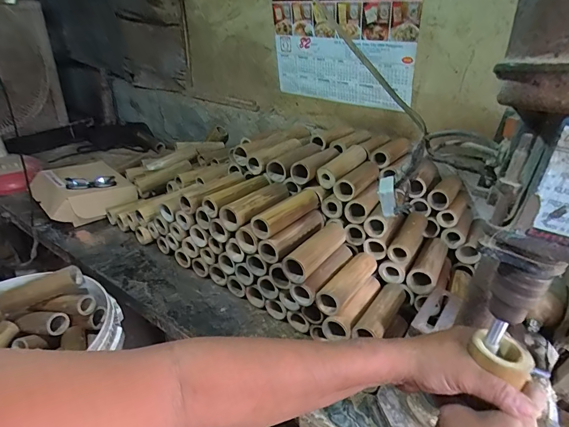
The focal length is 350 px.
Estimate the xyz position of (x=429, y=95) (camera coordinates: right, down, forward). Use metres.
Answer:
(0.376, -0.307, 0.899)

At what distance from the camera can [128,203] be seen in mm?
1066

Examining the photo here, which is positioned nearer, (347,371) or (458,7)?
(347,371)

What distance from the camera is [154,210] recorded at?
0.926 meters

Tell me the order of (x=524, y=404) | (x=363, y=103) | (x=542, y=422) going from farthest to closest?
(x=363, y=103) → (x=542, y=422) → (x=524, y=404)

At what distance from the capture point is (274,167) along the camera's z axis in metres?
0.856

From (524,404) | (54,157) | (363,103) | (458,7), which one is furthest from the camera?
(54,157)

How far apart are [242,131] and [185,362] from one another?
45.74 inches

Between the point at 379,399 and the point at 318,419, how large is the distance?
0.105m

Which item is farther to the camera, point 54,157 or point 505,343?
point 54,157

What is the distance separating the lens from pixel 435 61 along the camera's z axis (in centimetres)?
84.9

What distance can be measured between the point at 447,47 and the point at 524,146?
0.677 metres

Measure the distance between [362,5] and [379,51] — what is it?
11.9 cm

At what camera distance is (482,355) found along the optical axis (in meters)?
0.338

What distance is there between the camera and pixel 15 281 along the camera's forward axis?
837 mm

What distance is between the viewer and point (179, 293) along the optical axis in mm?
812

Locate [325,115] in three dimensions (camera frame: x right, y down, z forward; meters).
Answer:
(0.138, -0.336, 1.178)

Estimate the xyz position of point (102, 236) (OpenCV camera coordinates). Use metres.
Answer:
(-0.529, 0.067, 1.007)

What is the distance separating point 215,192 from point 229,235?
11.4cm

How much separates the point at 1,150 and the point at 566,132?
152.0cm

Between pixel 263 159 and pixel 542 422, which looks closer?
pixel 542 422

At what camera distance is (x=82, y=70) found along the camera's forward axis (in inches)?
71.00

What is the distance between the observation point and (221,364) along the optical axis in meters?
0.331
